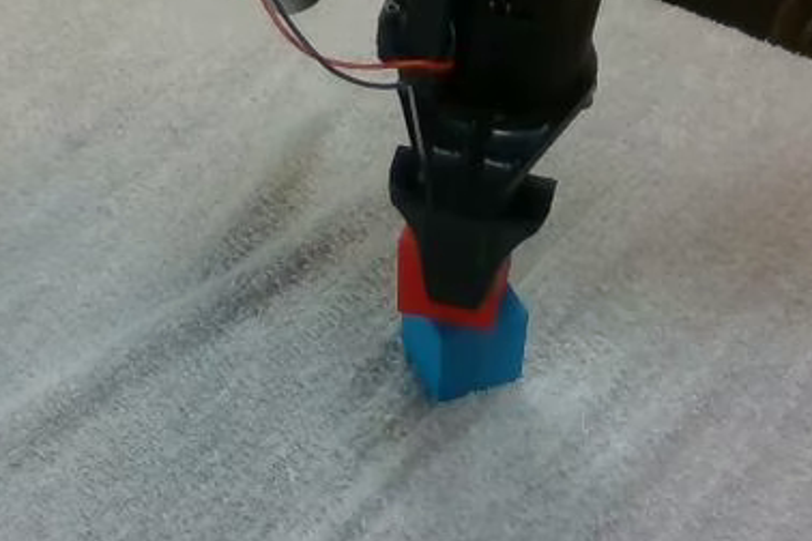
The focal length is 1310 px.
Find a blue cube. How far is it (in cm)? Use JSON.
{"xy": [467, 348], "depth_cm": 51.0}
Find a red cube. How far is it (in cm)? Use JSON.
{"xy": [419, 290], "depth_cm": 48.0}
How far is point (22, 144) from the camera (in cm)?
62.8
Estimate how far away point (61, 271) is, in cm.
57.4
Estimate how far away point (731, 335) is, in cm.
55.7
